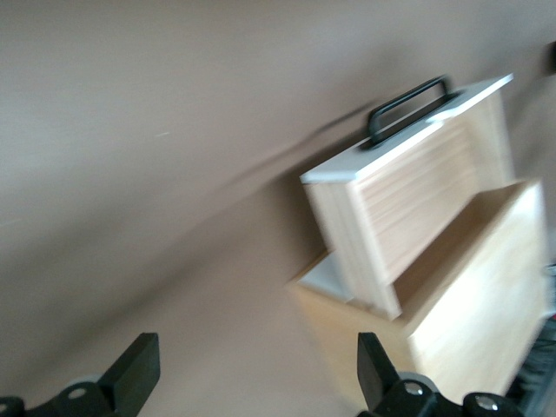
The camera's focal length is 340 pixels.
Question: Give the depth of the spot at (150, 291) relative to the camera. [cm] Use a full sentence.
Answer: The scene depth at the spot at (150, 291) is 38.0 cm.

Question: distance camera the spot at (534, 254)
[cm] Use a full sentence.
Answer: Relative to the camera, the spot at (534, 254) sits at a depth of 50.7 cm.

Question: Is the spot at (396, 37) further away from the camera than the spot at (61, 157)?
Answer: yep

